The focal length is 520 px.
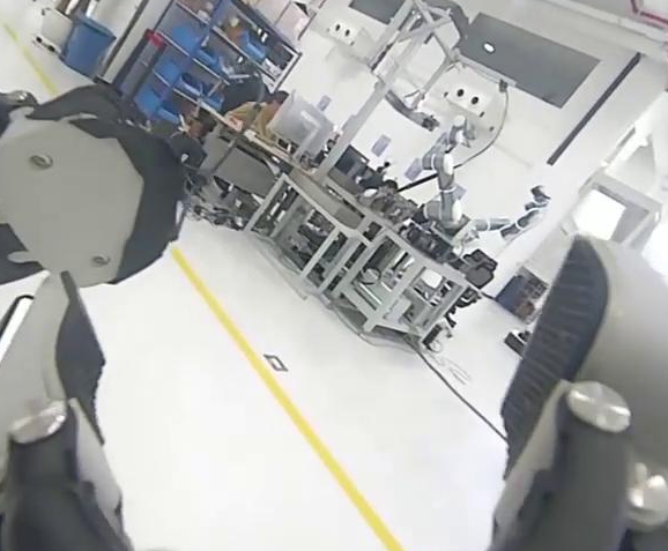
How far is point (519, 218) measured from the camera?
453.7 centimetres

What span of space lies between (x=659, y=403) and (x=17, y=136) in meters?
0.154

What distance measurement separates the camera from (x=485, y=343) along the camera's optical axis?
259.35 inches

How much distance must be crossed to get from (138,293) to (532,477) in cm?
248.2

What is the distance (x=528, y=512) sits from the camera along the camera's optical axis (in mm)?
69

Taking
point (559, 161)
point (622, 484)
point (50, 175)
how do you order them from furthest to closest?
point (559, 161)
point (50, 175)
point (622, 484)

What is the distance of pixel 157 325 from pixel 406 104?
10.717ft

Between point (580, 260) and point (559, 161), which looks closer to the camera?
point (580, 260)

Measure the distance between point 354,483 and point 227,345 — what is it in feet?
2.832

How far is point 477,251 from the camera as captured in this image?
4.494 m

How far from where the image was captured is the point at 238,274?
3465 millimetres

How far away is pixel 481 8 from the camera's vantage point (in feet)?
22.177

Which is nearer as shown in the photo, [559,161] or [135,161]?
[135,161]

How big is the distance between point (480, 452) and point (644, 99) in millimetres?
5197

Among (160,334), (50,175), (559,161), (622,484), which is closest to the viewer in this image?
(622,484)

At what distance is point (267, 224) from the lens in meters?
4.572

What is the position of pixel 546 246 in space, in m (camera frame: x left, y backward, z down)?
(-2.872, -7.151, -0.428)

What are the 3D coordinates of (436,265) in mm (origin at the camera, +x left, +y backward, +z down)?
(-784, -4074, -101)

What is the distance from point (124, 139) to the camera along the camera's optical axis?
0.143 meters

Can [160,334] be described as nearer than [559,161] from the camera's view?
Yes

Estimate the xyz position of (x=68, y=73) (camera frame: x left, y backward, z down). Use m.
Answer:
(2.421, -4.444, -1.854)

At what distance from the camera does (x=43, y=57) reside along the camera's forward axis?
4331mm

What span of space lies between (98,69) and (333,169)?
8.078 feet
